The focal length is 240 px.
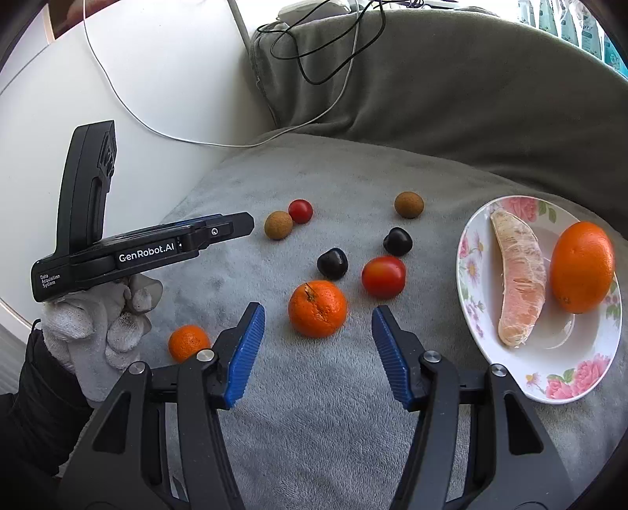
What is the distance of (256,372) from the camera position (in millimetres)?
158

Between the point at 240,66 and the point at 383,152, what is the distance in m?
0.31

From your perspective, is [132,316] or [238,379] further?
[132,316]

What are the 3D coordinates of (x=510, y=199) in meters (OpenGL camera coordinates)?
(0.174, 0.043, -0.162)

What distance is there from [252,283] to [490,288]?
20.0 cm

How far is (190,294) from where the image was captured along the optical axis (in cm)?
22.1

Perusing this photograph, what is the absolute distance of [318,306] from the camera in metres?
0.15

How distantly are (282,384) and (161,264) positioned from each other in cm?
11.2

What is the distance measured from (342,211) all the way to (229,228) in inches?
4.72

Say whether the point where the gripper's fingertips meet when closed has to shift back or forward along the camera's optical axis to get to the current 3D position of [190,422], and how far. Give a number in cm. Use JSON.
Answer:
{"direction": "back", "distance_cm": 8.6}

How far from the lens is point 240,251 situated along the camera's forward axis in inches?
9.63

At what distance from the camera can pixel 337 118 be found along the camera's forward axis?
355 mm

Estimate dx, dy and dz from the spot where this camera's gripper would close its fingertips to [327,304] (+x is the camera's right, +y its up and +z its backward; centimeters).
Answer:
(0.6, 0.0, -2.4)

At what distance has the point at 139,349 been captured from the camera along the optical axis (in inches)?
7.46

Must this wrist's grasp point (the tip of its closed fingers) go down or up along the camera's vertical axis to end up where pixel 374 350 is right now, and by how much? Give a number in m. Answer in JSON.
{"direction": "down", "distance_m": 0.034}

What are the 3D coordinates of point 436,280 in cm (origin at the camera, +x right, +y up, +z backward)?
(9.4, -2.6, -17.2)

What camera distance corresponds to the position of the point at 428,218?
210 millimetres

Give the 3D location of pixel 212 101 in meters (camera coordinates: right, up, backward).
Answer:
(-0.179, 0.253, -0.336)

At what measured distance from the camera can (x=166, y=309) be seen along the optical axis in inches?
8.48

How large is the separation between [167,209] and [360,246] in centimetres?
32.5

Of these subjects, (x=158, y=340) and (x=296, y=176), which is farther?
(x=296, y=176)

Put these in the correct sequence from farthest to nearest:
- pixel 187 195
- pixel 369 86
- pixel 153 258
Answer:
pixel 187 195, pixel 369 86, pixel 153 258

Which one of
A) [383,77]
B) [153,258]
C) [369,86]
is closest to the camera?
[153,258]

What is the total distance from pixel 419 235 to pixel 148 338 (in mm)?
289

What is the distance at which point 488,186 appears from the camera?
0.696 feet

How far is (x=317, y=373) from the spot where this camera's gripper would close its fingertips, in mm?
53
